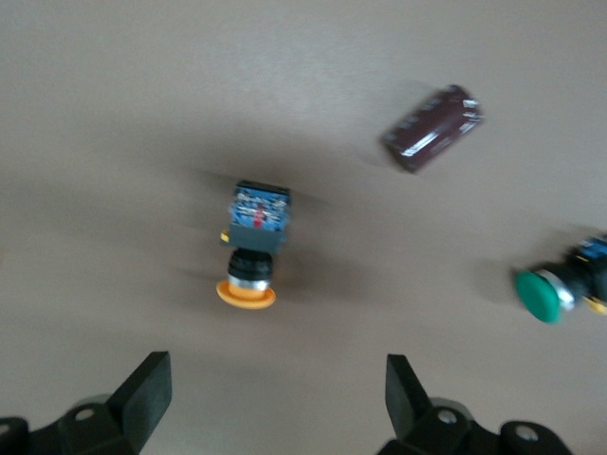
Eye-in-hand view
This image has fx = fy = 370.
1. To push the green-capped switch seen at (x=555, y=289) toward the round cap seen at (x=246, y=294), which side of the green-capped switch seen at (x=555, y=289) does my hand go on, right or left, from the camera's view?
right
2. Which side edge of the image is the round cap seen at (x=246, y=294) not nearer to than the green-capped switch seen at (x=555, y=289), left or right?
right
